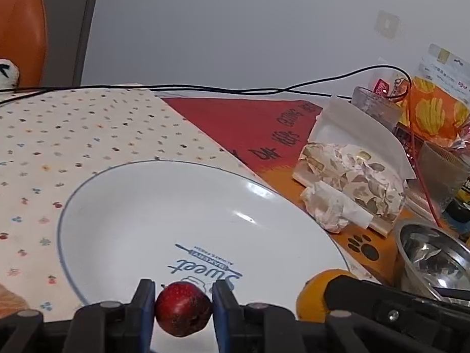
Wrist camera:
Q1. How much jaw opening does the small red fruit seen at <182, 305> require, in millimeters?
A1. About 21 mm.

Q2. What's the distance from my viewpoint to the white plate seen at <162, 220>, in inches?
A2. About 11.8 in.

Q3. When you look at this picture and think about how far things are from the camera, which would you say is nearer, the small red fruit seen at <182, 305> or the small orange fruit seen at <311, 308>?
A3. The small red fruit.

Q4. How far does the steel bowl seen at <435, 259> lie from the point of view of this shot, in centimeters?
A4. About 33.3 cm.

